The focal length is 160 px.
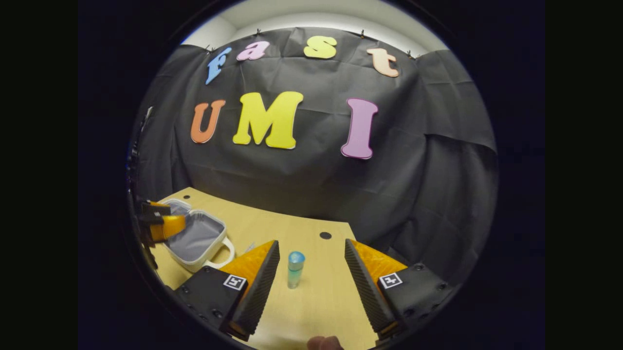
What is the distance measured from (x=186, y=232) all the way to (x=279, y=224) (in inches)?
16.78

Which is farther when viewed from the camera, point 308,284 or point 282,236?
point 282,236

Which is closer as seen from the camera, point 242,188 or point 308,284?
point 308,284

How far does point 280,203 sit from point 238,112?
2.099 feet

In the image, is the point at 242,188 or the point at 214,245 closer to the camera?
the point at 214,245

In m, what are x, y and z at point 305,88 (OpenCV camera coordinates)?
(-0.007, -0.577, 0.656)

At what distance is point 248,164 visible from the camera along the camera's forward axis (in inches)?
30.99

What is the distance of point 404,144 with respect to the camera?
2.395 ft

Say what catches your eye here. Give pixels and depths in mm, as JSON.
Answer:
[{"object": "suitcase", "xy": [197, 237], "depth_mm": 457}, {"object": "teal bottle", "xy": [294, 268], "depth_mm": 310}]

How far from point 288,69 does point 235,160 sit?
659 millimetres

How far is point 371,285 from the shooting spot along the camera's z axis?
69 millimetres

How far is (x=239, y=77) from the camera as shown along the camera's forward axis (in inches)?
26.95

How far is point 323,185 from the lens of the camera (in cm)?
78.3

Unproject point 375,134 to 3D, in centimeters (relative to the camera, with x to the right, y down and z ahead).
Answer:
(33.8, -30.7, 69.5)

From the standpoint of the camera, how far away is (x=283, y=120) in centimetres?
70.8

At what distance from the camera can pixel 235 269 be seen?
8.7 centimetres

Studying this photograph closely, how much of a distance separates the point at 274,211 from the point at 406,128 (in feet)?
2.993

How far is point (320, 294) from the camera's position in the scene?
350 mm
